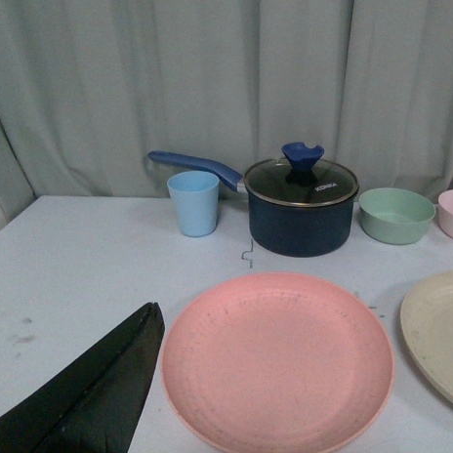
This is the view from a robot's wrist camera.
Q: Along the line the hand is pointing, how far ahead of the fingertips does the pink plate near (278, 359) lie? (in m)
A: 0.207 metres from the fingertips.
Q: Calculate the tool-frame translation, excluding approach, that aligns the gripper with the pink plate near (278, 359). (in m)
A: The gripper should go 0.008 metres to the left and 0.259 metres down.
